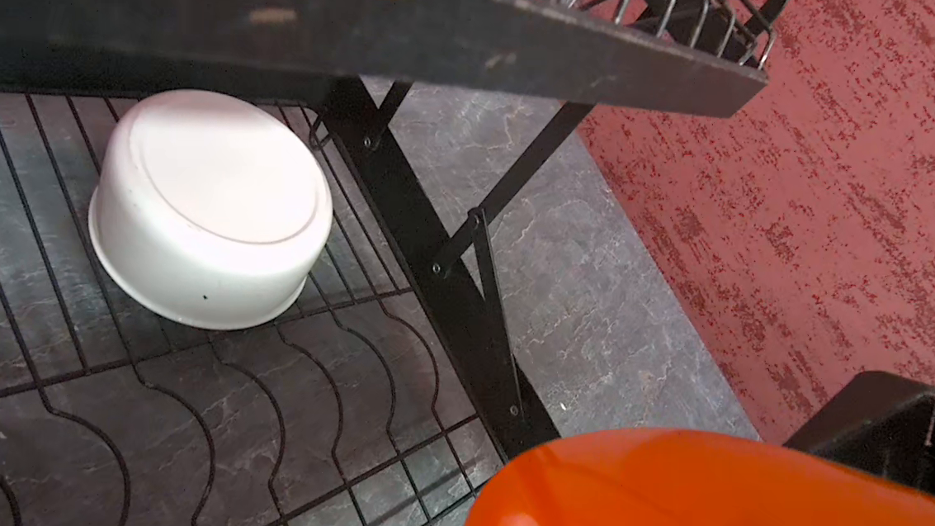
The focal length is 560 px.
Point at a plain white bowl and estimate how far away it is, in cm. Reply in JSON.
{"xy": [212, 196], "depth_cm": 24.9}
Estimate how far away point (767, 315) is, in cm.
64.2
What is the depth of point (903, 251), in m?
0.55
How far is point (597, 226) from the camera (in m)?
0.61
